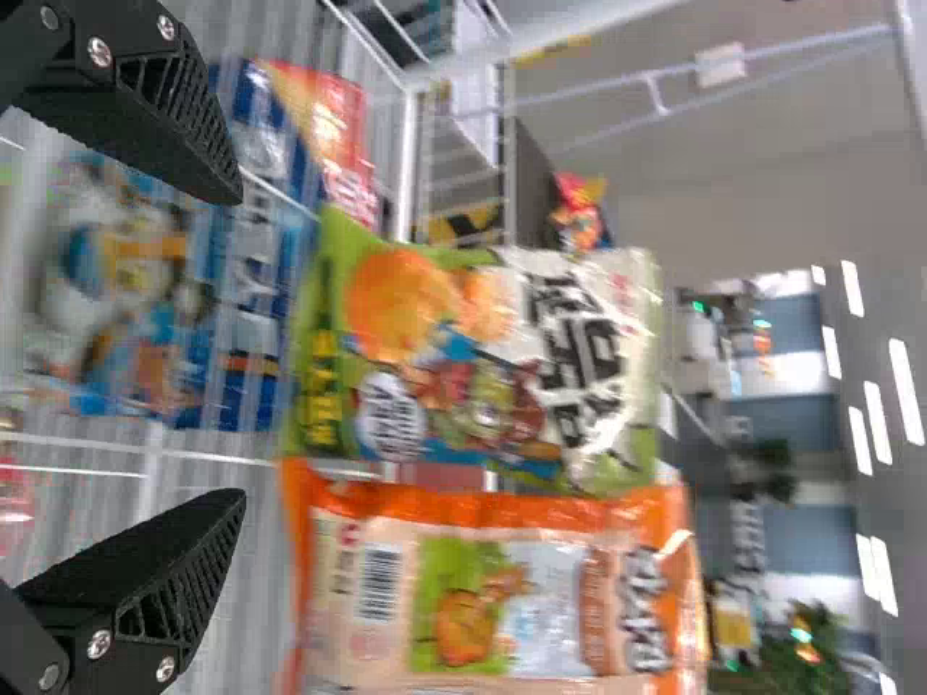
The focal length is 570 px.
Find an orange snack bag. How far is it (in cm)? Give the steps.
Pixel: (432, 592)
Edge pixels: (296, 576), (700, 576)
Size in pixels = 700 - 296 = 404 px
Physical size ≈ 21.6 cm
Depth = focal length * physical size / size in pixels = 570 * 21.6 / 404 = 30.5 cm
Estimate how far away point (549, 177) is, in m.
1.439
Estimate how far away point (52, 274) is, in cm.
39.6
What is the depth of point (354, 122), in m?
0.451
